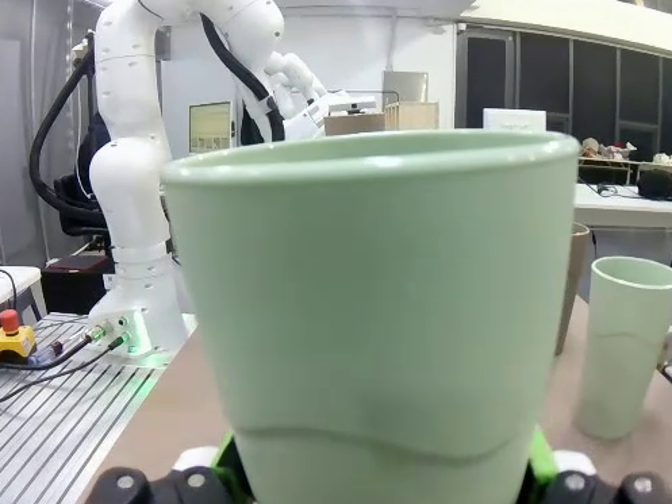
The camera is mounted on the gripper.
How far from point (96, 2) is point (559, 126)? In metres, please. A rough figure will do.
5.69 m
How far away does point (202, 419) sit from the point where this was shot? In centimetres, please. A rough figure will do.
45 cm
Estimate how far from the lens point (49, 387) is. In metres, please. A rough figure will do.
0.72 m
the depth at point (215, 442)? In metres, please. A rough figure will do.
0.42 m
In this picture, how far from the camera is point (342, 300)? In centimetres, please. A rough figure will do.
6 cm
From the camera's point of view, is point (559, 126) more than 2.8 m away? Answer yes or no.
yes
